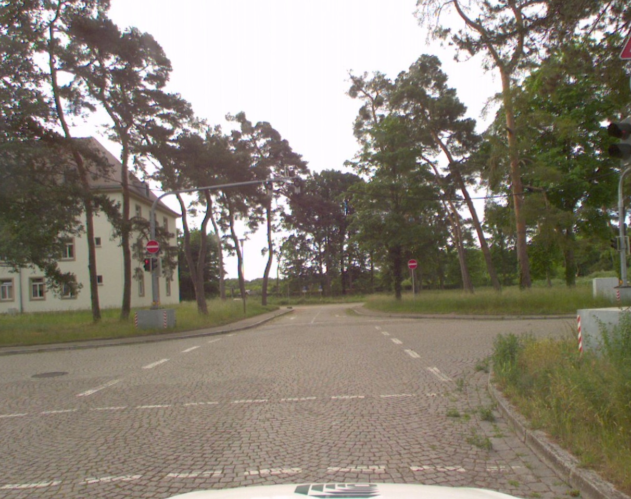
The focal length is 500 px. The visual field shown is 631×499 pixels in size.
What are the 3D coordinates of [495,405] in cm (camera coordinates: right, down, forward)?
(231, 196, 623)

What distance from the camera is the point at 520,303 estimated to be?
2551 centimetres

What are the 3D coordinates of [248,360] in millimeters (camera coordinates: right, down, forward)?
(-1558, 2582, 11762)

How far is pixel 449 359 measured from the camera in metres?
10.4

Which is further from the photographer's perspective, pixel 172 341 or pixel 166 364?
pixel 172 341

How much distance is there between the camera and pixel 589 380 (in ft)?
16.1

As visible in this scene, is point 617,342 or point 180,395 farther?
point 180,395

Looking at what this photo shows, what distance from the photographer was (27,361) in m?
14.2

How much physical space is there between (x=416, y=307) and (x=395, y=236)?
17.8 feet

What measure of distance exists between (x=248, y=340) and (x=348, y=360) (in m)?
6.95

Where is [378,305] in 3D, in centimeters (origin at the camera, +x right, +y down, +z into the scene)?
(522, 455, 4080)

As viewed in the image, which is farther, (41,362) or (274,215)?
(274,215)

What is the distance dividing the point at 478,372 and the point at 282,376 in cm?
351

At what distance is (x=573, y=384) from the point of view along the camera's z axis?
4.38 m

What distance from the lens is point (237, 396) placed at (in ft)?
24.6

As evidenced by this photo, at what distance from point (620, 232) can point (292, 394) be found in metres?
75.3

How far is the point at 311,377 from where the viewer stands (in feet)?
29.0

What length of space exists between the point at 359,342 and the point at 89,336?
1229cm

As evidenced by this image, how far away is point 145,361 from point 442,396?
830 centimetres

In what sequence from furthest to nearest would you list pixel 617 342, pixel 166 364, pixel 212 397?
pixel 166 364, pixel 212 397, pixel 617 342

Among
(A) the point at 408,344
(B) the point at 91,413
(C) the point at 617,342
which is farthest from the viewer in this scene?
(A) the point at 408,344

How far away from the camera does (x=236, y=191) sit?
27.9 metres

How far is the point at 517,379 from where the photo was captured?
593 centimetres
